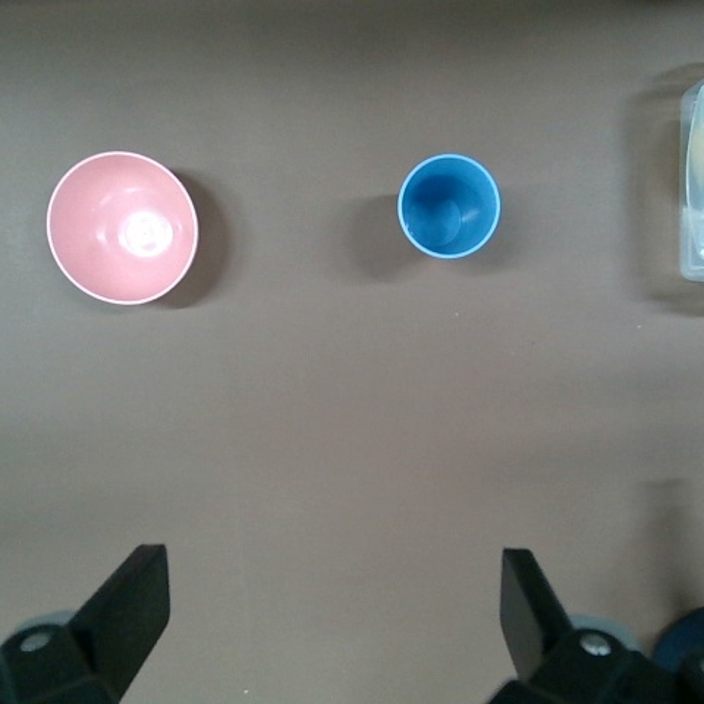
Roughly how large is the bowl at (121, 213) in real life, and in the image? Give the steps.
True size ≈ 13.8 cm
Opposite edges: (122, 151), (122, 304)
Size in the image = 304 - 151 = 153 px
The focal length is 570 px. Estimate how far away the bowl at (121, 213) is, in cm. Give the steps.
Depth = focal length × true size / size in the image = 570 × 13.8 / 153 = 51.4 cm
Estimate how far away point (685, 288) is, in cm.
58.2
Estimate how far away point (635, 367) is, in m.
0.591
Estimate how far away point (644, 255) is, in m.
0.577
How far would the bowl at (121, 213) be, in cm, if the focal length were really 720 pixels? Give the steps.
Depth = focal length × true size / size in the image = 720 × 13.8 / 153 = 64.9 cm
